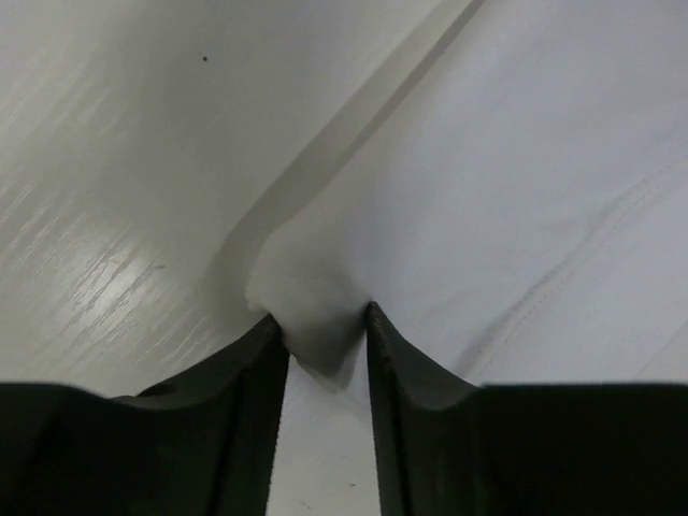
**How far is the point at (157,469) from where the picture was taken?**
48 millimeters

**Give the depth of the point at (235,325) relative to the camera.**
148 millimeters

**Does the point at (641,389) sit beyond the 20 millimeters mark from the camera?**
Yes

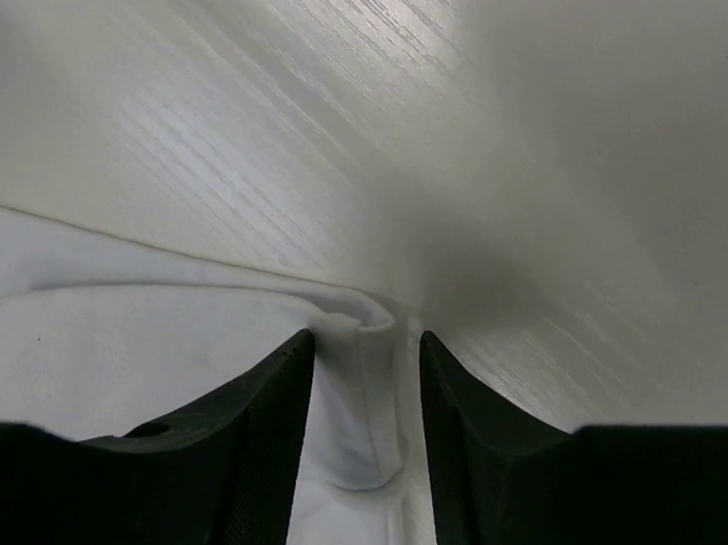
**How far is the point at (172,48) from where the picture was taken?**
131 millimeters

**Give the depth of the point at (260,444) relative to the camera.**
86 millimeters

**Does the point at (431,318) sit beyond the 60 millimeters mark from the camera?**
Yes

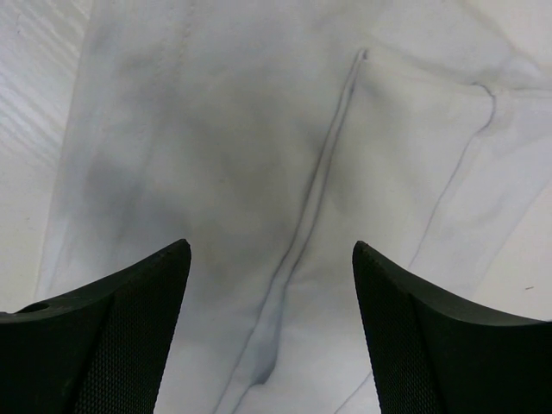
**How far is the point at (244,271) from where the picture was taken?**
175 millimeters

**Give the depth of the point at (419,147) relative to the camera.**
167 millimeters

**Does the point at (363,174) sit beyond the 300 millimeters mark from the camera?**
No

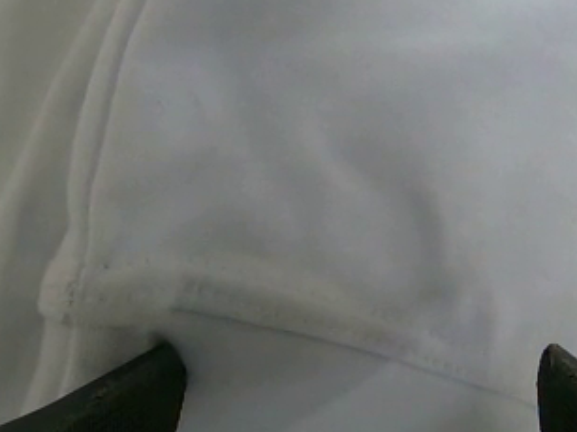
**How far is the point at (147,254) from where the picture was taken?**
139 millimeters

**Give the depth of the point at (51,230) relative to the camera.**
139 millimeters

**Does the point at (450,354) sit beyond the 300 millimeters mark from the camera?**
No

